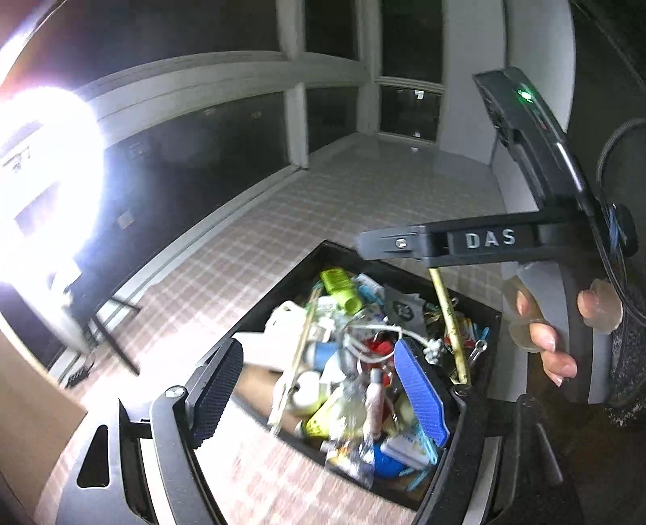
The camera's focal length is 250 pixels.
the spot at (123,260) or the spot at (413,216) farther away	spot at (413,216)
range to the black open box seen at (282,284) (centimetres)	40.1
